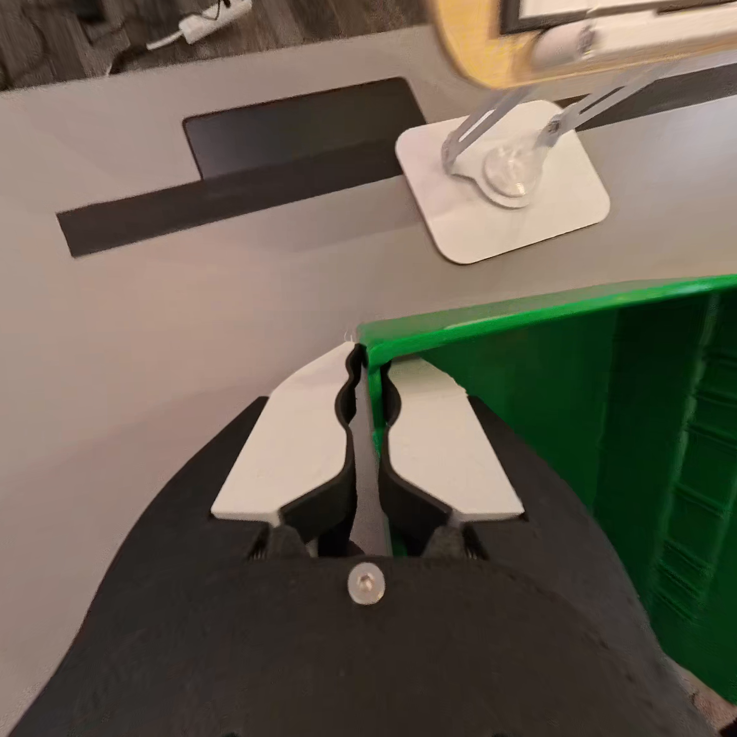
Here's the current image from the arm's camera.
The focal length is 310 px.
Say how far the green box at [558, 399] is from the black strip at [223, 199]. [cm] The distance is about 34.9 cm.
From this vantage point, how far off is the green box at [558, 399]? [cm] About 22.4 cm from the camera.
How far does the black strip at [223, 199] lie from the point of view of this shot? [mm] Approximately 307 mm.
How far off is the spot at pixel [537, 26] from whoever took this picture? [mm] 164 mm from the camera.
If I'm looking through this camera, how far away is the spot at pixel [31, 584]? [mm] Somewhere near 234 mm.
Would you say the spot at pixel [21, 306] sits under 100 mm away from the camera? No
